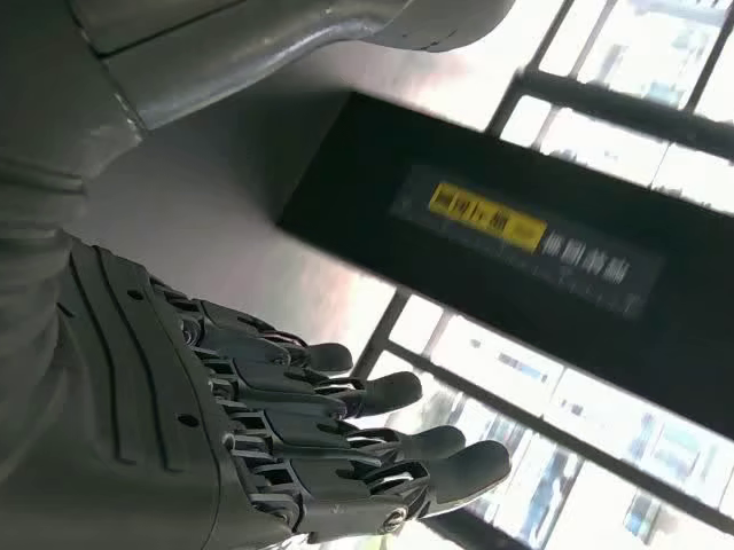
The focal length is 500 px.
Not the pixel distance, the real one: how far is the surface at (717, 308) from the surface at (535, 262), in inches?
4.7 in

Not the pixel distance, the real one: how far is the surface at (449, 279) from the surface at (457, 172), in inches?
3.2 in

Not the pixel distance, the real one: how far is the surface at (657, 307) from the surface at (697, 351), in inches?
1.4 in

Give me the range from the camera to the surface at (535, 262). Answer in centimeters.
34.2 cm

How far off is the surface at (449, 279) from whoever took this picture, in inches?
14.1 in

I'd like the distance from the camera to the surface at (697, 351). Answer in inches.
12.0 in

